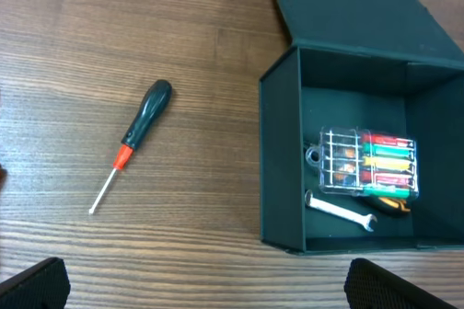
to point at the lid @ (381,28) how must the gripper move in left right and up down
Right: 18 cm, up: 7 cm.
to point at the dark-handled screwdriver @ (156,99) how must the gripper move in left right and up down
Left: 5 cm, up: 0 cm.
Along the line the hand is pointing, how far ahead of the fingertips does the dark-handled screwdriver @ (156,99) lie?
About 22 cm.
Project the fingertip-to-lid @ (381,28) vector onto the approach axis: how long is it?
About 26 cm.
